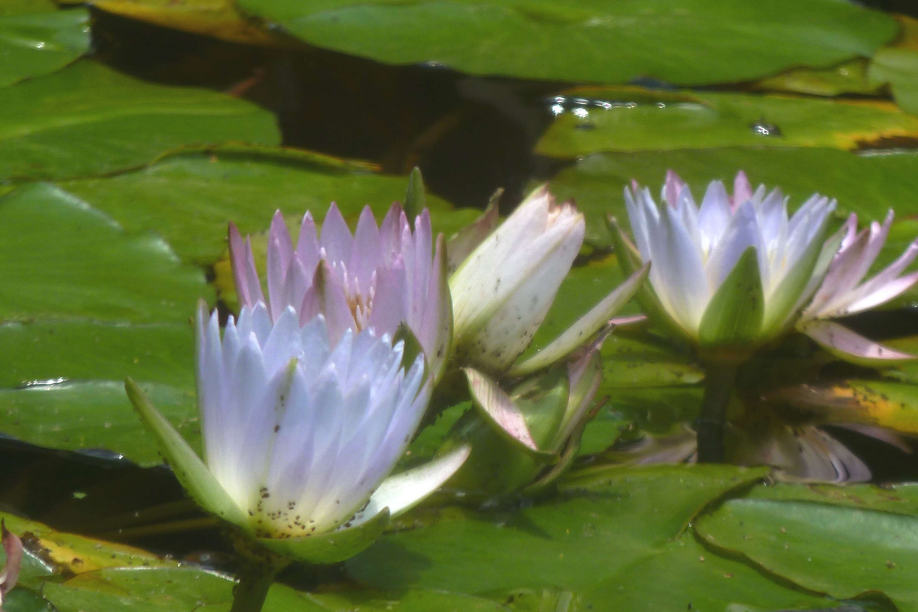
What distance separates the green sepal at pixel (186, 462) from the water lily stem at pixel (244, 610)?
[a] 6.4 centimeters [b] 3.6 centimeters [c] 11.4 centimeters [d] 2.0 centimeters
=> a
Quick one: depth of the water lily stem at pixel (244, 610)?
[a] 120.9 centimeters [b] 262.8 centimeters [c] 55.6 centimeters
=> c
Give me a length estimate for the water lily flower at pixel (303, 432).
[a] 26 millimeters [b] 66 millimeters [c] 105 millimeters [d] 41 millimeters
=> c
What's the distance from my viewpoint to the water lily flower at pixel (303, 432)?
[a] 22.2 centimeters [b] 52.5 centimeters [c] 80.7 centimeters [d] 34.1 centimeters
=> b
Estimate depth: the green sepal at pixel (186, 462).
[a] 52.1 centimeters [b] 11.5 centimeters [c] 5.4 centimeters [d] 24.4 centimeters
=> a
